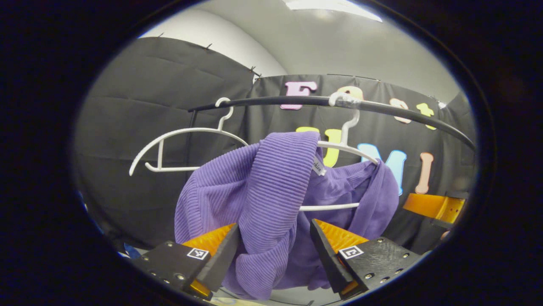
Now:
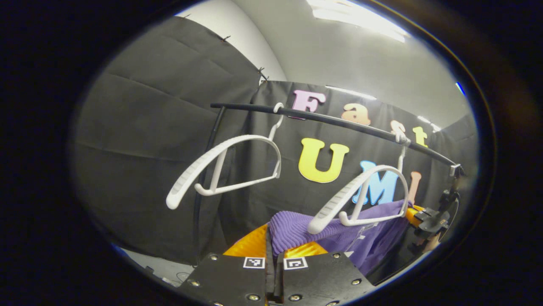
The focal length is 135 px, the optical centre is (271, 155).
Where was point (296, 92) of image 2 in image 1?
[287, 84]
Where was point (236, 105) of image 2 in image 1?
[202, 107]
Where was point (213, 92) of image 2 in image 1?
[206, 98]
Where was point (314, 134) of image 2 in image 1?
[308, 123]
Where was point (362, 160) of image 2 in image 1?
[359, 143]
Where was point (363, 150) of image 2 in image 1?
[362, 132]
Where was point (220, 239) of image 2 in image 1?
hidden
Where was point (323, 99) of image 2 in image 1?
[314, 87]
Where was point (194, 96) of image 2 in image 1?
[189, 104]
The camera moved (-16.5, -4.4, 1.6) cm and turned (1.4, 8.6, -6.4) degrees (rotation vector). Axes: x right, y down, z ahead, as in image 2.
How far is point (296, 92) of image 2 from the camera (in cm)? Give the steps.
In image 1: (287, 84)
Lens distortion: too large to triangulate
Depth by eye: about 112.0 cm
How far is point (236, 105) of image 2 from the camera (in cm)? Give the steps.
In image 1: (202, 107)
Lens distortion: too large to triangulate
Depth by eye: about 32.0 cm
